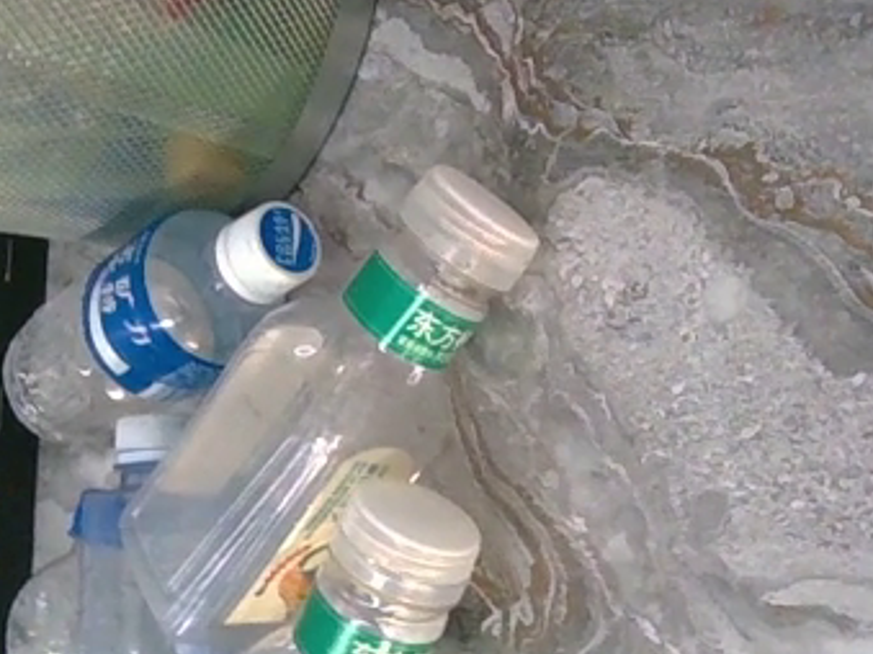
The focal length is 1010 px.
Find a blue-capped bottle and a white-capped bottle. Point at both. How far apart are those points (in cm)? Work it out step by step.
Blue-capped bottle: at (137, 336), depth ≈ 35.3 cm
White-capped bottle: at (333, 400), depth ≈ 29.0 cm
Difference across the image ≈ 7.4 cm
Depth difference = 35.3 - 29.0 = 6.3 cm
Straight-line distance = √(difference across the image² + depth difference²) = √(7.4² + 6.3²) = 9.7 cm
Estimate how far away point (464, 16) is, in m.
0.345
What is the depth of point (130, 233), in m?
0.400
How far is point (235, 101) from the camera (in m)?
0.354
